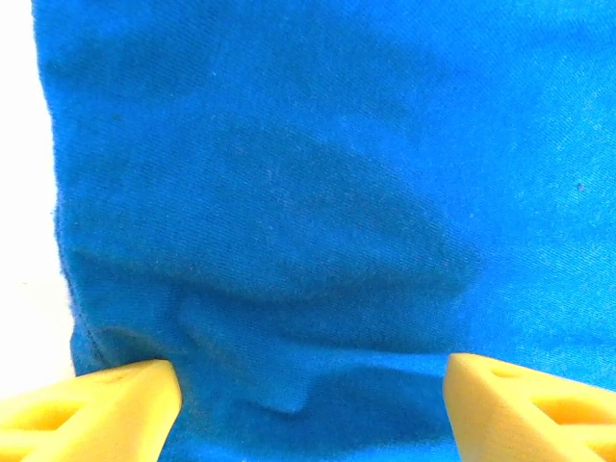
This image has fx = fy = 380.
Input: Please identify which of the point at [323, 360] and the point at [56, 53] is nearest the camera.
Output: The point at [56, 53]
Input: What is the true 3D distance from the point at [56, 53] to the point at [392, 85]?
Output: 6.7 centimetres
Input: Which is closest to the camera between the point at [590, 372] and the point at [525, 370]?
Output: The point at [525, 370]
Input: Work out how far the point at [220, 310] is from the camera's viewpoint.
Output: 8.7 centimetres
Input: Please tell me the depth of the point at [411, 372] as seen from the camera.
Output: 9.7 centimetres
Input: How far off is the point at [392, 85] from whoever took this picture?
Output: 8.1 centimetres
